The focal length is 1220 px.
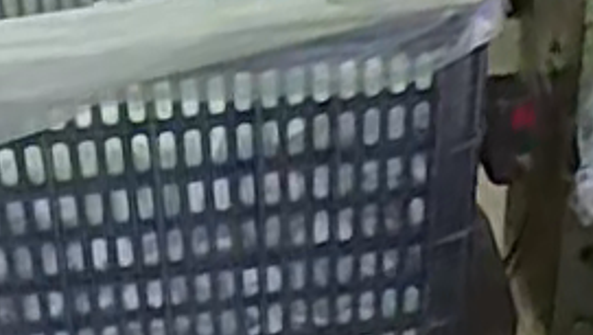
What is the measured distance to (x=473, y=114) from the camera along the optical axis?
3.298ft

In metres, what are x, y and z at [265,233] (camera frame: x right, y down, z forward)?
(-0.025, 0.054, 0.999)

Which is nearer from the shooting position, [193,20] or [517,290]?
[193,20]

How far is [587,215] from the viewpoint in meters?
1.038

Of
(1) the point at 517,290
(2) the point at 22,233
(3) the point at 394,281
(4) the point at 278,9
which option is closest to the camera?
(4) the point at 278,9

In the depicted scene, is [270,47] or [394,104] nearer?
[270,47]

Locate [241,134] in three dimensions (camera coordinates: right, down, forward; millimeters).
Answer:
(-43, -26, 958)

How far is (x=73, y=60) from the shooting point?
833mm

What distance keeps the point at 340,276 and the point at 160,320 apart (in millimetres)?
157

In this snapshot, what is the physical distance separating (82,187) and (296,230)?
18.1 centimetres

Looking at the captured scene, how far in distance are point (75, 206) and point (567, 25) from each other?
488 mm

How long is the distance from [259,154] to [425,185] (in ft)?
0.455

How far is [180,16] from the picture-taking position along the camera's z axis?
836mm

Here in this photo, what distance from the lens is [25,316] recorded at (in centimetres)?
99.4

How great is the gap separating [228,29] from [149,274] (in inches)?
10.47

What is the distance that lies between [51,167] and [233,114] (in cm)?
14.5

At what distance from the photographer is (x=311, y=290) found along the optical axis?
1.041 metres

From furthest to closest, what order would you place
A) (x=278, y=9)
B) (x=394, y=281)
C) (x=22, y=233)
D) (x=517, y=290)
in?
1. (x=517, y=290)
2. (x=394, y=281)
3. (x=22, y=233)
4. (x=278, y=9)

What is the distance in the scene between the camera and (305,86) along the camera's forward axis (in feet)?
2.995

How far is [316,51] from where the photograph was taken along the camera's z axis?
2.842 ft

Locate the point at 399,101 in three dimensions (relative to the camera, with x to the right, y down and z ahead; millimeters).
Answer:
(79, -50, 952)

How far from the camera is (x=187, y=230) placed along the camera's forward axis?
3.238ft

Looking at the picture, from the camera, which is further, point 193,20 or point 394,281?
point 394,281
